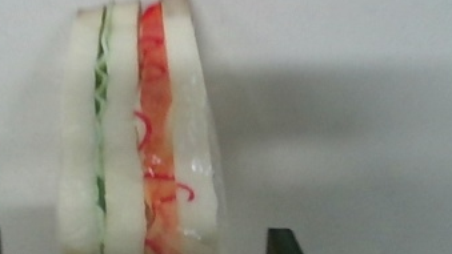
Work out how far the sandwich is from the camera's viewpoint.
A) 8.4cm B) 15.2cm
Answer: B
Q: in the gripper's own frame, how should the end effector translate to align with the sandwich?
A) right by 0.1cm; down by 2.0cm B) right by 0.1cm; up by 2.0cm
Answer: B
